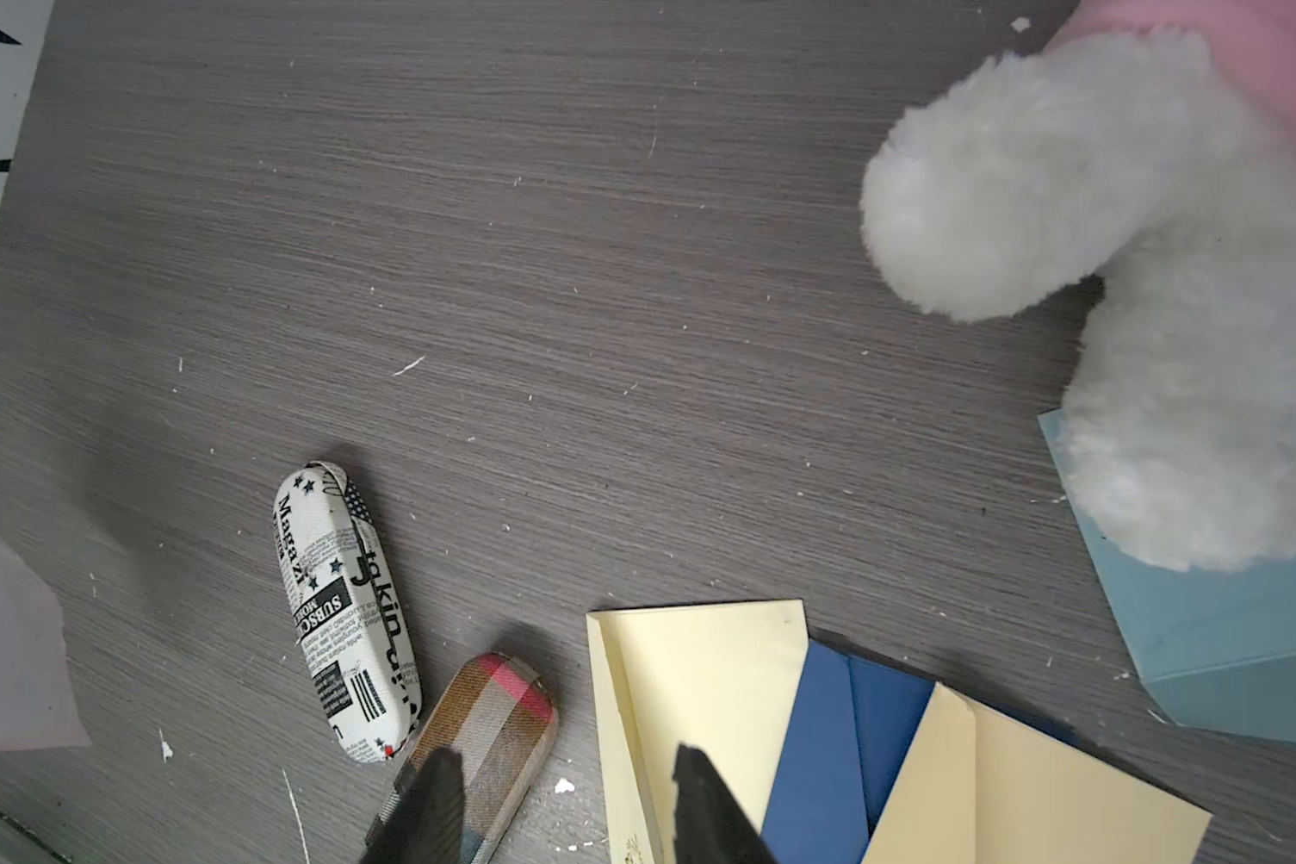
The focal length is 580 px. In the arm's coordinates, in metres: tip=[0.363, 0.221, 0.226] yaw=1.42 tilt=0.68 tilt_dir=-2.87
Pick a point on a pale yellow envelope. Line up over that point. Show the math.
Pale yellow envelope: pixel (1088, 841)
Spot straight below the gripper: (710, 616)
Offset right in the picture ≈ 0.149 m
Offset up in the picture ≈ -0.077 m
Picture right, in the arm's axes = (cos(yaw), sin(yaw)) = (cos(1.42), sin(1.42)) = (0.150, 0.989)
Picture up, in the arm's axes = (-sin(yaw), cos(yaw)) = (-0.989, 0.150)
Move = offset right × picture right + offset up × picture up = 0.149 × (0.150, 0.989) + (-0.077) × (-0.989, 0.150) = (0.099, 0.136) m
Target = tip + move = (0.363, 0.221) + (0.099, 0.136) = (0.462, 0.357) m
Distance to move = √(0.099² + 0.136²) = 0.168 m
Lined up already (within 0.02 m)? 0.168 ≥ 0.02, so no
